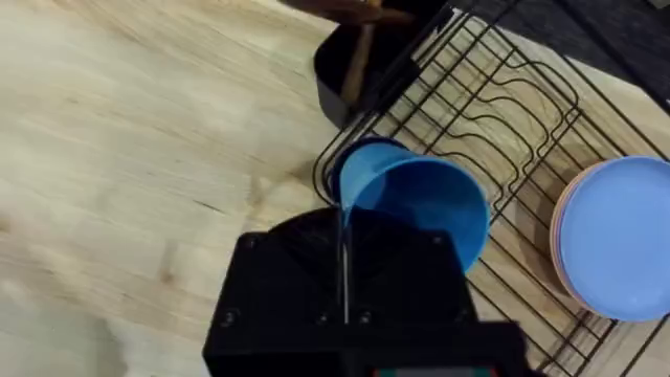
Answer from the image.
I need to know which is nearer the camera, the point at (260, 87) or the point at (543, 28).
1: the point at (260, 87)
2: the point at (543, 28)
1
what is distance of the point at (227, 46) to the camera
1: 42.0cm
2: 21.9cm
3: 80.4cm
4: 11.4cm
1
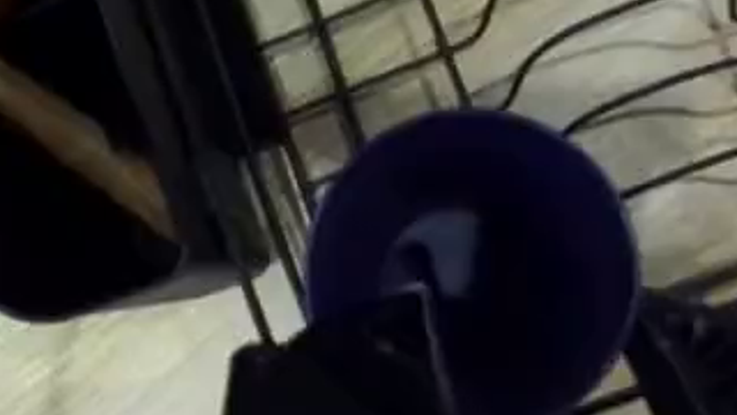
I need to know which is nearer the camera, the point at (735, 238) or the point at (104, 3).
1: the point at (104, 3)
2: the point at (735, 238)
1
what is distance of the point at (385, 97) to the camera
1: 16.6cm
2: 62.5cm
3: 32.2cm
3
